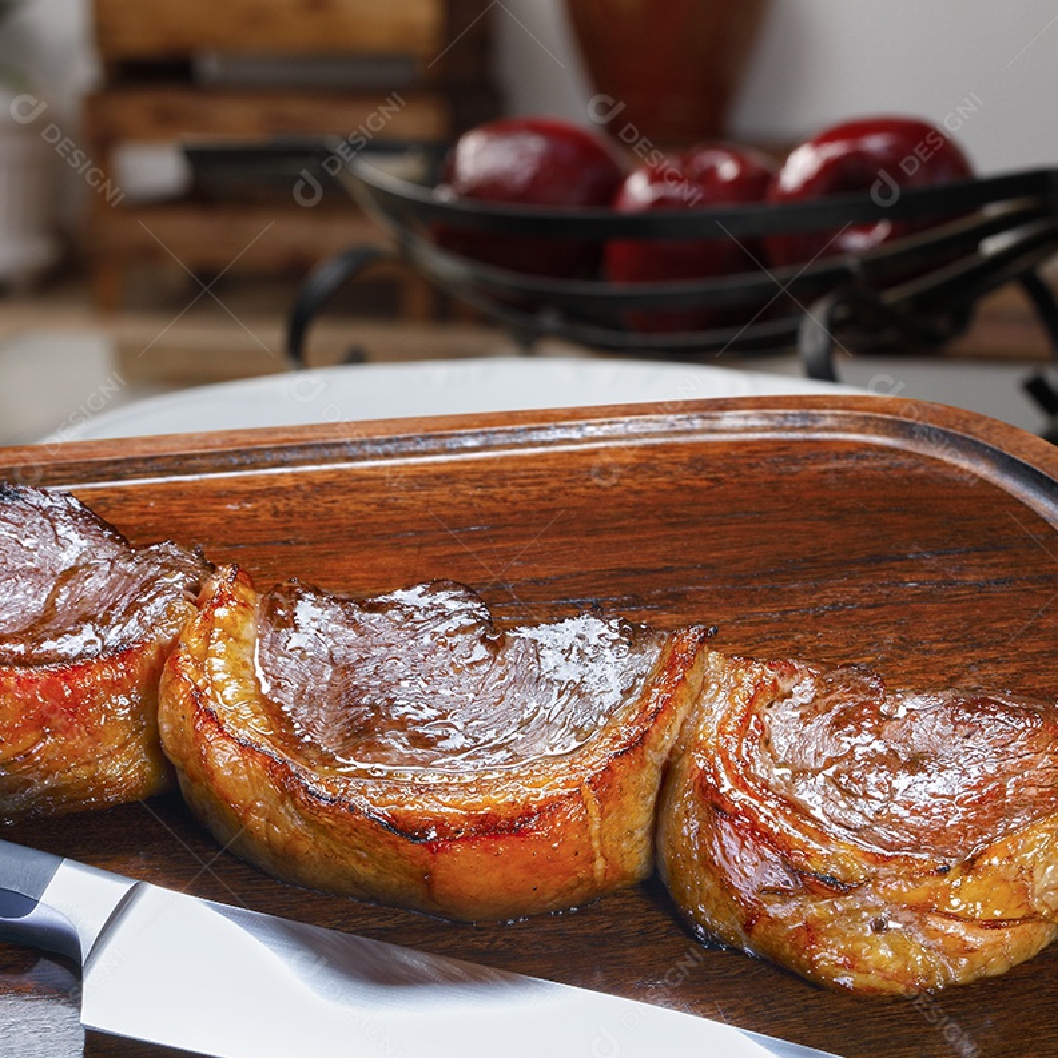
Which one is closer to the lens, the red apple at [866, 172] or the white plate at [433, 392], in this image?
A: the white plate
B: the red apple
A
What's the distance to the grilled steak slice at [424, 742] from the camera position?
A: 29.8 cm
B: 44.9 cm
B
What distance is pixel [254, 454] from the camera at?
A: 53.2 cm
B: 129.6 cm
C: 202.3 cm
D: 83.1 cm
A
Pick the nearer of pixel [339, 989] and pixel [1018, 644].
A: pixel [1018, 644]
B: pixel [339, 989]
B
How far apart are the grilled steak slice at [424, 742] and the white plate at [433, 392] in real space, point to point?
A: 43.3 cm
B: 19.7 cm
B
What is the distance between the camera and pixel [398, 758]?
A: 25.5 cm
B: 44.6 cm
B
